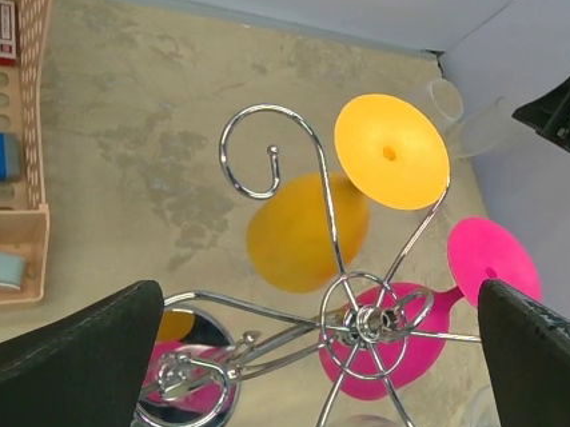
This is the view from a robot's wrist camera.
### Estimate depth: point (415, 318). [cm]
That's 25.2cm.

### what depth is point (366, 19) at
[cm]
It's roughly 84.5cm from the lens.

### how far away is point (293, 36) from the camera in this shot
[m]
Approximately 0.783m.

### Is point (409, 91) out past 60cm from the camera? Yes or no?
Yes

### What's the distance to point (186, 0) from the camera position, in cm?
About 70.3cm.

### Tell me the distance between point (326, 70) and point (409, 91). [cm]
About 17.6cm apart.

